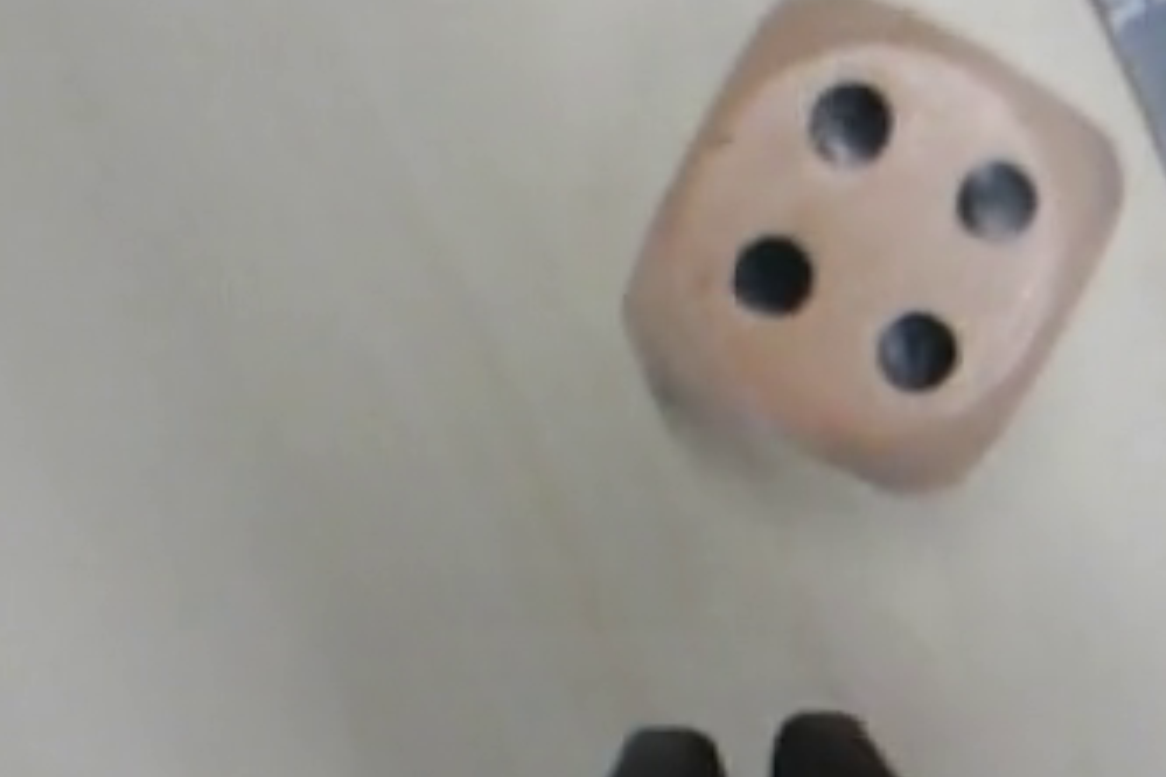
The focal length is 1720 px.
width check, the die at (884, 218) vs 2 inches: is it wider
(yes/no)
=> No
